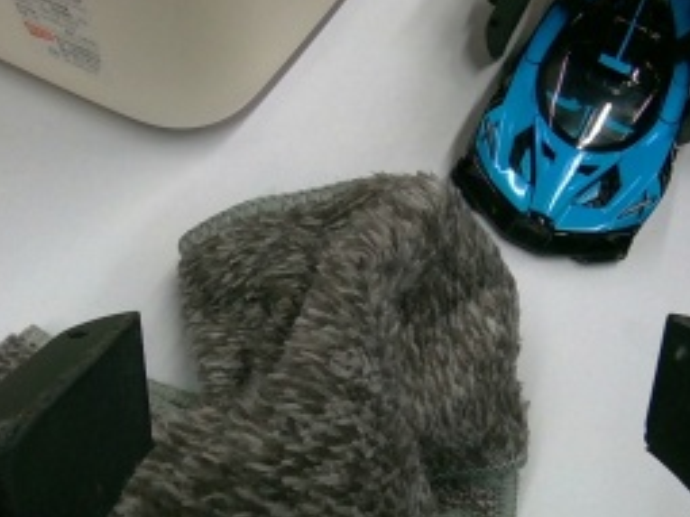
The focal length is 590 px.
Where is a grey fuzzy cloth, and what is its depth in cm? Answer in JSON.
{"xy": [315, 504], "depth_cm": 9.3}
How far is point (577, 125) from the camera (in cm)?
20.2
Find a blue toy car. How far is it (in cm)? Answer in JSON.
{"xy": [564, 169], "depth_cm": 19.6}
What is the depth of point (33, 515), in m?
0.061
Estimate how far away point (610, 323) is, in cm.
19.6
